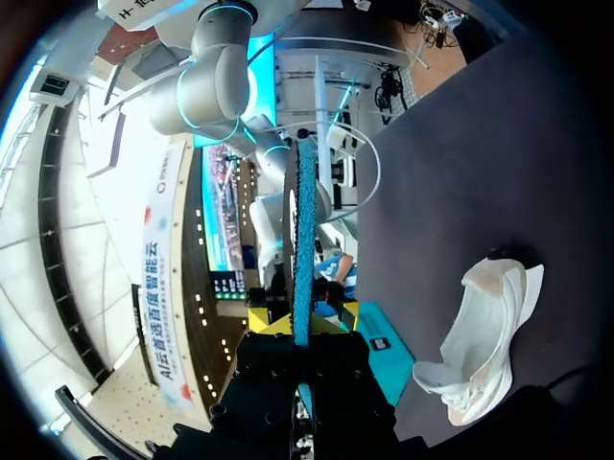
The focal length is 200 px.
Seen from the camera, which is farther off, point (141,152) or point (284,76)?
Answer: It would be point (141,152).
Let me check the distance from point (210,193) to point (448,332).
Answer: approx 8.05 m
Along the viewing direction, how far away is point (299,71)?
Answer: I'd estimate 2.56 m.
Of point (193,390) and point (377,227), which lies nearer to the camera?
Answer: Point (377,227) is closer to the camera.
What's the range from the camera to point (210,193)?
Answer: I'd estimate 7.09 m.
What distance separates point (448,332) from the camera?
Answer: That's 0.30 m.
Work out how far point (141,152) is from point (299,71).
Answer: Somewhere around 5.68 m.
